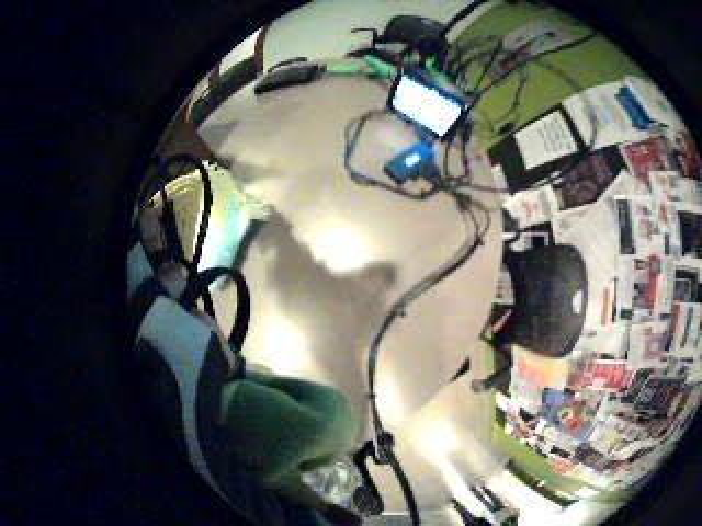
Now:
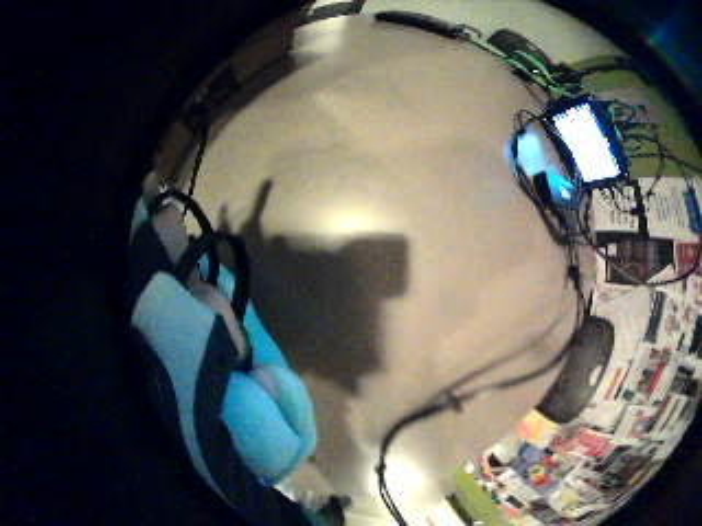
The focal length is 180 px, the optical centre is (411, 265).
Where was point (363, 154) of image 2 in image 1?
[266, 199]
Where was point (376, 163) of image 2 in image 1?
[272, 201]
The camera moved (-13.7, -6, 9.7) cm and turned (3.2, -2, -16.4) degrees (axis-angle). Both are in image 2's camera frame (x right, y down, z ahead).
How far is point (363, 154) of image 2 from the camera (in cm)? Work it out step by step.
Match in image 1: (266, 199)
Lens distortion: too large to triangulate
Depth ≈ 11.3 cm
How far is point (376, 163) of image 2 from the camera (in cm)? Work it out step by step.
Match in image 1: (272, 201)
Lens distortion: too large to triangulate
Depth ≈ 11.5 cm
